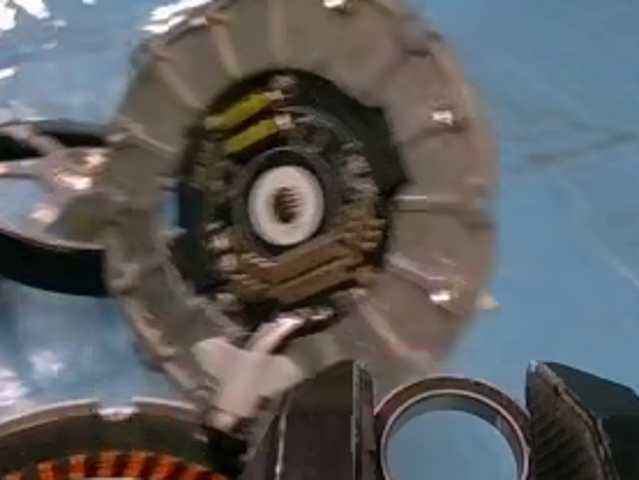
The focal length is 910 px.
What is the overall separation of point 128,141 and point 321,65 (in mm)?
49

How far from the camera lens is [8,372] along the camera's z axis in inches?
10.18

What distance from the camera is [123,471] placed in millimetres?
191

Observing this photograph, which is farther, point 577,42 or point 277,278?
point 577,42

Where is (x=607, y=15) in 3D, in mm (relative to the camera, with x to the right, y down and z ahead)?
(149, -115, 474)

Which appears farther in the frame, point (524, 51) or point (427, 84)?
point (524, 51)

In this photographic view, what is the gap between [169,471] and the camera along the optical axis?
0.618 feet

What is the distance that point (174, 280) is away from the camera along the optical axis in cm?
19.9

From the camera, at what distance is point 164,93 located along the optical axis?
0.196 m

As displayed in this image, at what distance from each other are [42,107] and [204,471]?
0.241 metres

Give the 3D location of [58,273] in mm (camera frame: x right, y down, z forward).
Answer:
(-71, 9, 252)

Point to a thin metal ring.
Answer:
(450, 465)

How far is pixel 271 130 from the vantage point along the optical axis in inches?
7.46

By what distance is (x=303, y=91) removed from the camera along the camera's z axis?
0.609 ft

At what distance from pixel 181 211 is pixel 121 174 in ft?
0.054

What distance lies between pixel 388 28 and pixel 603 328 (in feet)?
0.464

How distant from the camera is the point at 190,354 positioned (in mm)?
196

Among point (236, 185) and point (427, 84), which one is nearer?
point (427, 84)
